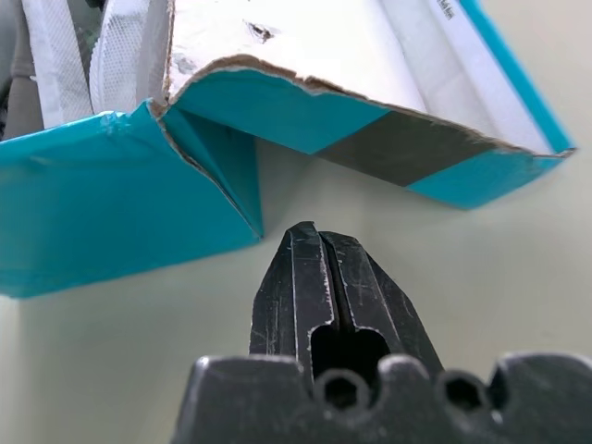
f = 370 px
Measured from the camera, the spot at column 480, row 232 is 0.11 m away.
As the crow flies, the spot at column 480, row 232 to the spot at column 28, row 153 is 0.11 m.
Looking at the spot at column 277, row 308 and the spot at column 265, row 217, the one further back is the spot at column 265, row 217.
